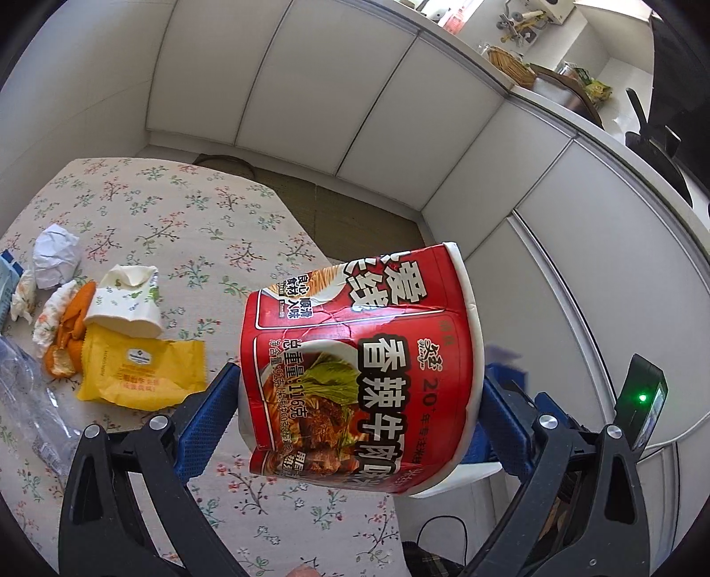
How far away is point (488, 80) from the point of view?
0.662 metres

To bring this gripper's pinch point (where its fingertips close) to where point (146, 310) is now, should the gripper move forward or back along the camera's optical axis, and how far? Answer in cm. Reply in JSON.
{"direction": "forward", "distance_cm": 6.3}

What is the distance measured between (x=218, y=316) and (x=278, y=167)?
2.762 feet

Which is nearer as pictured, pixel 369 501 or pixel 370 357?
pixel 370 357

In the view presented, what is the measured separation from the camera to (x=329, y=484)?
0.090m

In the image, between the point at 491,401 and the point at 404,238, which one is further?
the point at 404,238

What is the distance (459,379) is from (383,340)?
0.099 ft

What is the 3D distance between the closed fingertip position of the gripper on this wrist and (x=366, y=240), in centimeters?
84.9

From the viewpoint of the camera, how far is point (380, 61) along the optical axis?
2.086 ft

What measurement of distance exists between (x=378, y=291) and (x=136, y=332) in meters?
0.227

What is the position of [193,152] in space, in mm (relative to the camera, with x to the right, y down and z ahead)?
(-619, -527, 821)

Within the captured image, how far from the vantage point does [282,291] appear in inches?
4.22

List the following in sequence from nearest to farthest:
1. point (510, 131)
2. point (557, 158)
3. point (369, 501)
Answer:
point (369, 501), point (557, 158), point (510, 131)

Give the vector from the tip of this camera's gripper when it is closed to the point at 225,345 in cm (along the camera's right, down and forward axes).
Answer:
(-13.2, 2.2, 12.4)

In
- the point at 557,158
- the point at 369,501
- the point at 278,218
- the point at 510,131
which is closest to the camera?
the point at 369,501

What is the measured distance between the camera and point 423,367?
8.7 cm

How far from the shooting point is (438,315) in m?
0.093

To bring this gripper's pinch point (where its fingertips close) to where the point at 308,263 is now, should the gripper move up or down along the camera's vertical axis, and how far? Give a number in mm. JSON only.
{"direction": "up", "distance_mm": 73}

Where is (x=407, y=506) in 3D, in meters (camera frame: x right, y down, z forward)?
(0.114, 0.462, 0.443)

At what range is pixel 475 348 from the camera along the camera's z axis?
0.089m

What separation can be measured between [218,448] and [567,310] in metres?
0.664

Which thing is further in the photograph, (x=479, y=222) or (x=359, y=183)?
(x=359, y=183)

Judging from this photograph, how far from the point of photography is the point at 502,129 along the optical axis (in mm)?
728

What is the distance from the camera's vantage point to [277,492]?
189 mm

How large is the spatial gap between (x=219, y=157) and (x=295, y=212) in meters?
0.400

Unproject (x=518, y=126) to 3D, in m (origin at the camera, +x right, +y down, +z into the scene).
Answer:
(0.540, -0.538, 0.662)

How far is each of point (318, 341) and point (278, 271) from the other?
10.86 inches
